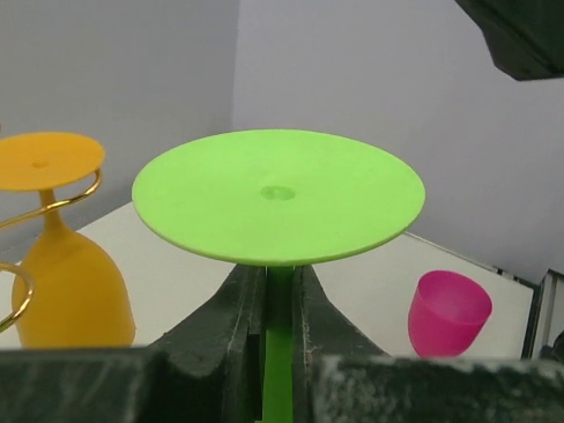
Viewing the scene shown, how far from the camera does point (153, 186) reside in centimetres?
11.8

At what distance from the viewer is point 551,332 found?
2.250 ft

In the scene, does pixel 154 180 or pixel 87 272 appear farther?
pixel 87 272

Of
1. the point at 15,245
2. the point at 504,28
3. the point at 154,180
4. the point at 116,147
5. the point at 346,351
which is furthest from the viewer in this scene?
the point at 116,147

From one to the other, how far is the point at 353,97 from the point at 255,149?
0.79 m

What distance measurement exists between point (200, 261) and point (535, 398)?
2.381 feet

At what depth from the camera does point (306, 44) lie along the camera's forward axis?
89.8 cm

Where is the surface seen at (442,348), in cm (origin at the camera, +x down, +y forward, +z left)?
(15.1, 48.9, -17.7)

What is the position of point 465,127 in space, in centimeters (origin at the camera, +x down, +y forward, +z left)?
(-15.0, 79.5, -32.8)

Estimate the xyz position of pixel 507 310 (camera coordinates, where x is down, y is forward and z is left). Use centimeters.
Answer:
(16.4, 72.7, -37.4)

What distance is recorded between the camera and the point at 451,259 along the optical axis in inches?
32.36

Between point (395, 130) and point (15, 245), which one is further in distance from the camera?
point (395, 130)

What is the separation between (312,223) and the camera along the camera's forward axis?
0.10 metres

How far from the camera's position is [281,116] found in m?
1.00

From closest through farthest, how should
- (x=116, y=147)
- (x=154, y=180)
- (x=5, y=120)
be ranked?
(x=154, y=180), (x=5, y=120), (x=116, y=147)

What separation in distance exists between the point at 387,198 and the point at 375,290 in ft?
2.09

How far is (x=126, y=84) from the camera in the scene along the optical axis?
2.537 ft

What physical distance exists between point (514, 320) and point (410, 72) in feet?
1.52

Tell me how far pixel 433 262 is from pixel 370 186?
735mm

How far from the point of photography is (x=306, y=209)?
110mm

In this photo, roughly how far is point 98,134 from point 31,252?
49.7 centimetres

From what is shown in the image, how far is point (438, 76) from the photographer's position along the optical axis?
0.79 m

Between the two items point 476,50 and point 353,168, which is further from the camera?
point 476,50
